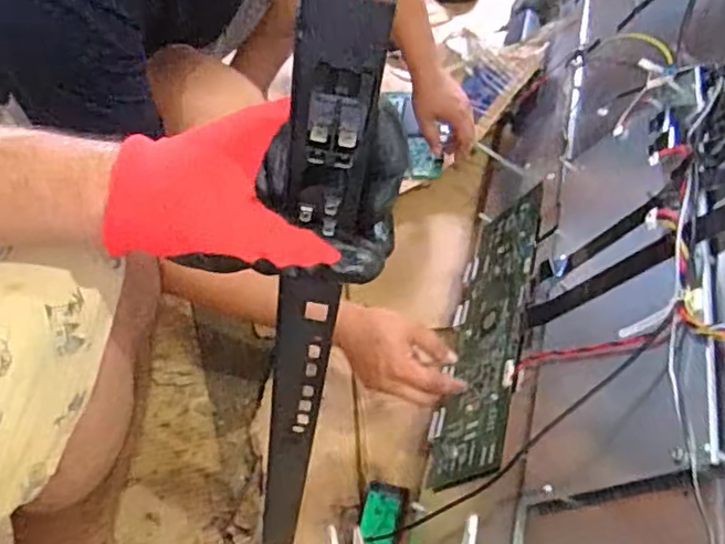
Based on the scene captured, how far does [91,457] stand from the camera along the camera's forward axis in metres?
0.469

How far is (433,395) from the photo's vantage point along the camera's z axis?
697 mm

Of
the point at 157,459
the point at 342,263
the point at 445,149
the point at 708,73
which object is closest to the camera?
the point at 342,263

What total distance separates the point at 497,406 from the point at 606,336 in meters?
0.148

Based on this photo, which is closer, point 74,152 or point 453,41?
point 74,152

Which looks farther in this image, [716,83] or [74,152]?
[716,83]

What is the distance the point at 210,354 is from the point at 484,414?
38.8 centimetres

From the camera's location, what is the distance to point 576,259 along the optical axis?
27.06 inches

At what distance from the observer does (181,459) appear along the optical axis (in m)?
0.811

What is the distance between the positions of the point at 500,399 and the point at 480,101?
1.835 ft

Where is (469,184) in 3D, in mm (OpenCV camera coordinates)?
(169, -139, 1061)

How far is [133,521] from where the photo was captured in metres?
0.756

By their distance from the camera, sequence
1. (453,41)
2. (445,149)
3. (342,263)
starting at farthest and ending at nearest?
(453,41) > (445,149) > (342,263)

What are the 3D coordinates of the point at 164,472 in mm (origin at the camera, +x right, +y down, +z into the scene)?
(-239, 242, 799)

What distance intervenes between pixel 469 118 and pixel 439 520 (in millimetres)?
565

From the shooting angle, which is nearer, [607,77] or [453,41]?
[607,77]

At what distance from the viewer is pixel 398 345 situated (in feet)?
2.215

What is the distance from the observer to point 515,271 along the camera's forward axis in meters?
0.808

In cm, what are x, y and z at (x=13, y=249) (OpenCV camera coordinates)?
(-18.5, -1.2, 35.1)

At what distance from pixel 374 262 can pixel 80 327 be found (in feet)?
0.617

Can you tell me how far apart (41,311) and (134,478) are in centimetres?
49.5

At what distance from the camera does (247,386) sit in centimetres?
87.3

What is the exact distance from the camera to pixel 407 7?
33.88 inches
